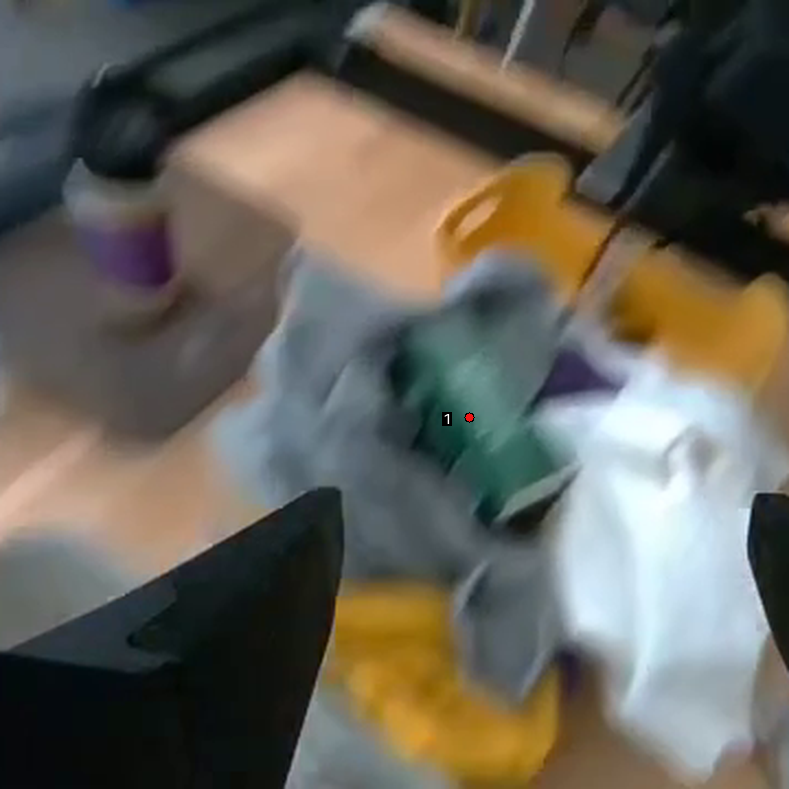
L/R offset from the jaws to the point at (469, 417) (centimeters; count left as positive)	+0.9
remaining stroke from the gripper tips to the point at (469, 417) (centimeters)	13.8
